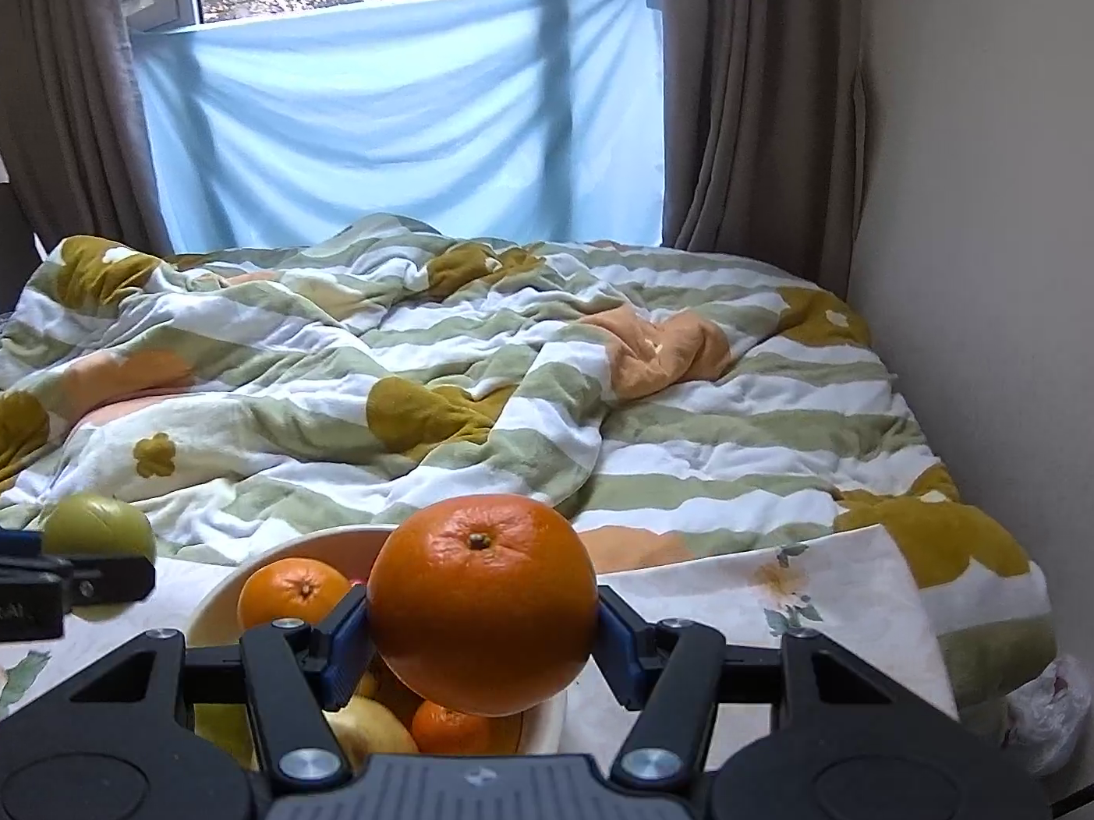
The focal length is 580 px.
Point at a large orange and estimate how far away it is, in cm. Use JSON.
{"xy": [480, 592], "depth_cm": 10.8}
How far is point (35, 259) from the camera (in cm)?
118.1
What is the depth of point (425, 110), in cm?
115.8
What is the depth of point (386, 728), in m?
0.202
